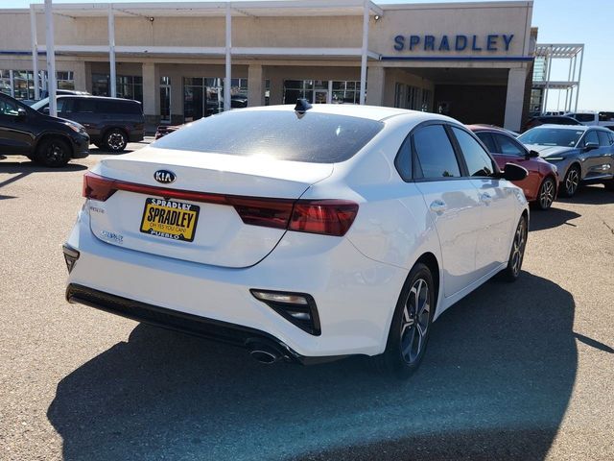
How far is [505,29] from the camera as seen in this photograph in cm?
2980

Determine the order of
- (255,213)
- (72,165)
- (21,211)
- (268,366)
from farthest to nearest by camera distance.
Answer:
(72,165) > (21,211) > (268,366) > (255,213)

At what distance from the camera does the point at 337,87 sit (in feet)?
116

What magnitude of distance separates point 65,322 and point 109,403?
4.47ft

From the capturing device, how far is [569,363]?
4.27m

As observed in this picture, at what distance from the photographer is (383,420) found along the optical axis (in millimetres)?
3357

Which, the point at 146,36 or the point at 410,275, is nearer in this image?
the point at 410,275

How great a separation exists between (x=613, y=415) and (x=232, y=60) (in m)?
33.6

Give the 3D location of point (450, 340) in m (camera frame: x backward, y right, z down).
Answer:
(-4.63, 1.09, 0.83)

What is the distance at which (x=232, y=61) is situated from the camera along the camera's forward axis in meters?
35.0

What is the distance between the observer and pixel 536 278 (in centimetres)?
664

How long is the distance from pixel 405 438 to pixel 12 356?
250 centimetres

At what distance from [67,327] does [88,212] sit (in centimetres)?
118

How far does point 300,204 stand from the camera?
306 cm

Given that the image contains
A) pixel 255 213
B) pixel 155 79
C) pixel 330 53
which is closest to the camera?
pixel 255 213

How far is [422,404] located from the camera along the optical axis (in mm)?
3557

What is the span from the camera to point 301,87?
3572 centimetres

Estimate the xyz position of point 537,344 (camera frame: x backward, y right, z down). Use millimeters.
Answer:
(-4625, 1750, 862)

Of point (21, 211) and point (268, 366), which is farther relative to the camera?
point (21, 211)

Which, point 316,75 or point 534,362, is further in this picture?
point 316,75

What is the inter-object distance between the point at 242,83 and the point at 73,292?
115 feet

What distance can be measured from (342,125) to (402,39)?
29.3m

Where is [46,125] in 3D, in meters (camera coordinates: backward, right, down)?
(-14.22, -6.08, -2.45)
